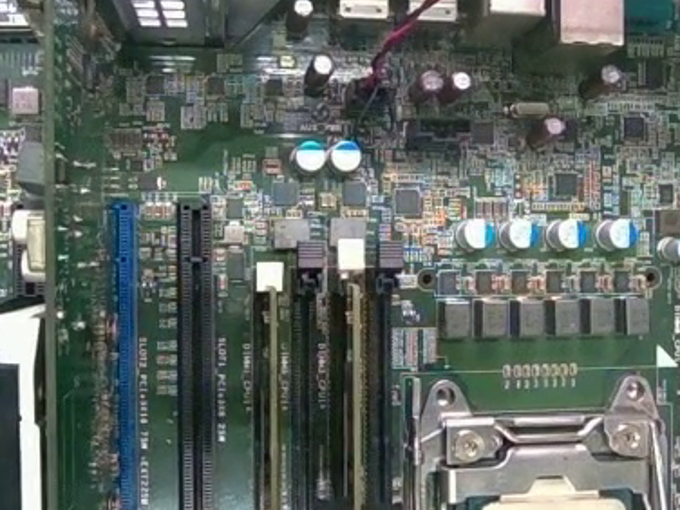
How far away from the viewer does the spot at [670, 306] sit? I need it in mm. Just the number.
209
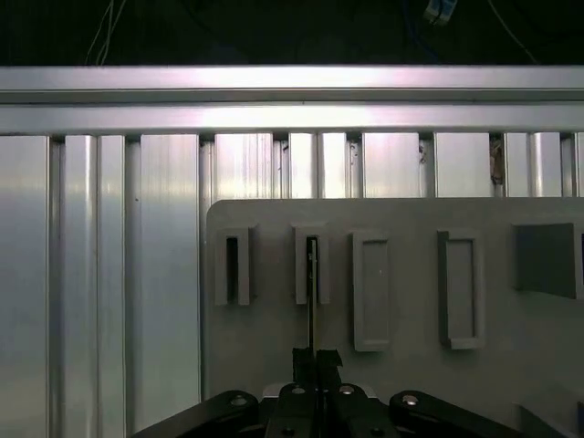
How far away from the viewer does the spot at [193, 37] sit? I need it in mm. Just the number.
1040
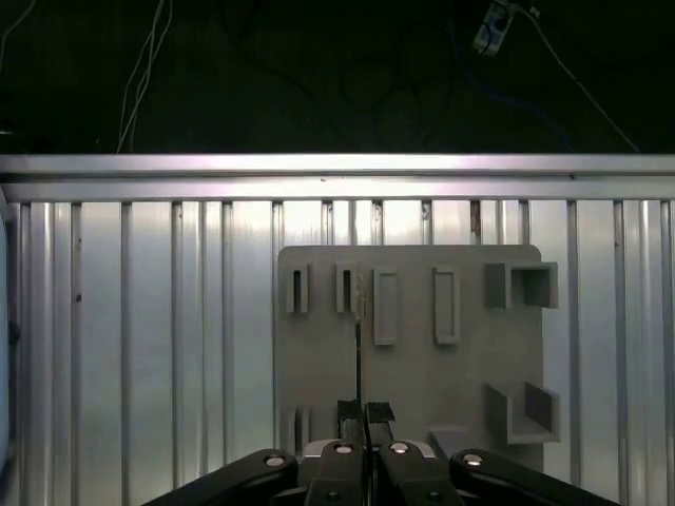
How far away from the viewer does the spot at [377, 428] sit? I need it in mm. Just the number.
135
